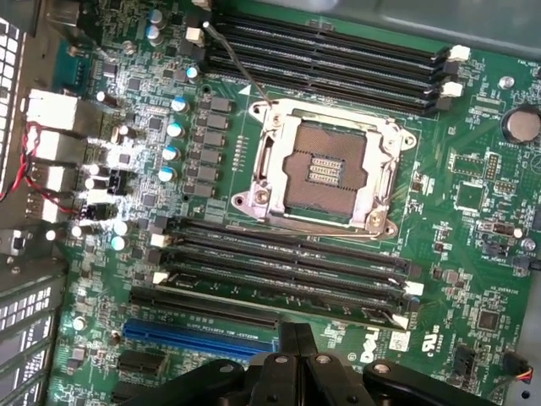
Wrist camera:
| lens-to-ram at <254, 301> distance (centimeters) | 18.3 |
| the silver processor socket at <317, 169> distance from lens (centimeters) | 20.3 |
| the spot at pixel <291, 44> camera distance (centimeters) | 19.7 |
| the silver processor socket at <317, 169> to the ram at <254, 301> straight line (centimeters) | 8.6 |
